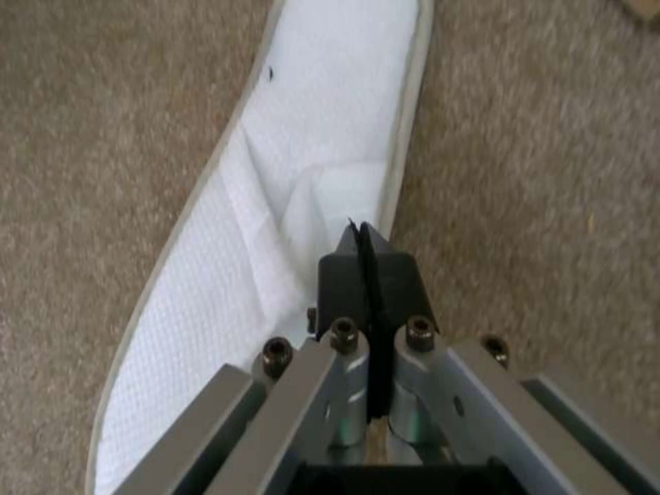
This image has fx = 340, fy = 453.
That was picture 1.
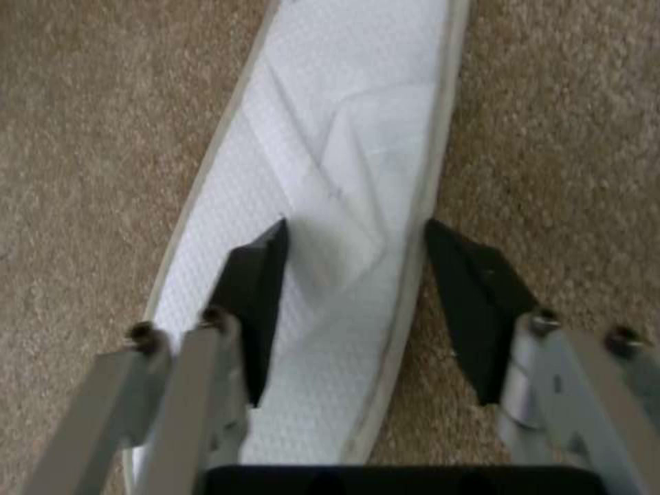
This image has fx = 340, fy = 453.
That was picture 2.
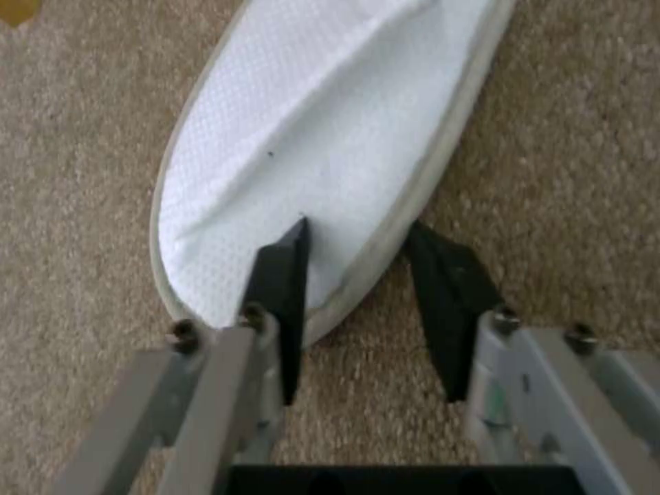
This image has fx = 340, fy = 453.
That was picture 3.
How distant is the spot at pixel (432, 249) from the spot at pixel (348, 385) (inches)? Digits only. 1.9
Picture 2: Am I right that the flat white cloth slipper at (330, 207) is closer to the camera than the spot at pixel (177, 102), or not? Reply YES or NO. YES
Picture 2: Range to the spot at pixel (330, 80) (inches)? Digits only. 5.7
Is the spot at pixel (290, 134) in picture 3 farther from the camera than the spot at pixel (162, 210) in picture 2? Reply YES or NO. NO
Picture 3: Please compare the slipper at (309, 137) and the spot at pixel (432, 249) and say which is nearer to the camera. spot at pixel (432, 249)
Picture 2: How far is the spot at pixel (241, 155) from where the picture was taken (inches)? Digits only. 6.2
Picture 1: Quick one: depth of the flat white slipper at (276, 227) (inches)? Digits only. 6.1
